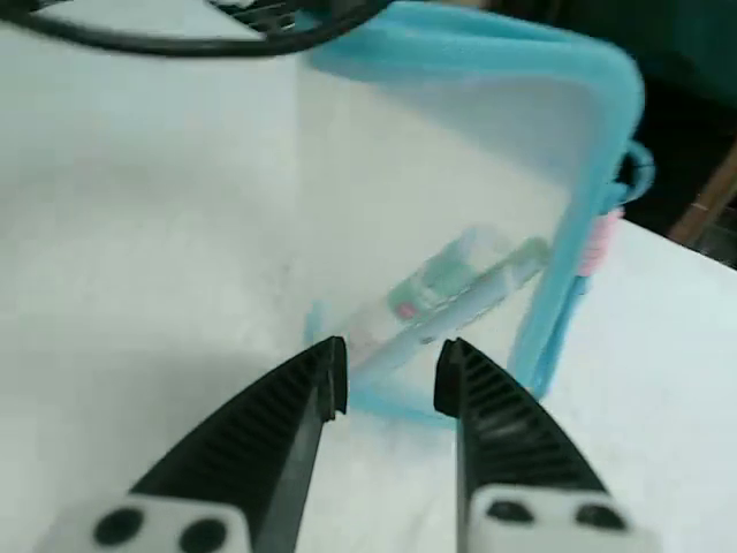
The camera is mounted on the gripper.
How far from the camera would you say pixel <93, 239> is?
[a] 0.17 m
[b] 0.36 m
-> [b] 0.36 m
Check if pixel <617, 24> is closer to camera than pixel <13, 105>.
[a] No
[b] Yes
-> [a] No
How much distance lies between pixel <93, 239> and pixel <696, 510>, point to point?
[a] 0.77 m
[b] 0.42 m
-> [b] 0.42 m
Depth of pixel <111, 194> from the viewer?
[a] 0.40 m
[b] 0.23 m
-> [a] 0.40 m
From where the camera sits, does pixel <696, 510> lie nearer than pixel <656, 356>?
[a] No
[b] Yes
-> [b] Yes
What is the distance between the camera and pixel <379, 471>?
[a] 0.19 m
[b] 0.29 m
-> [b] 0.29 m
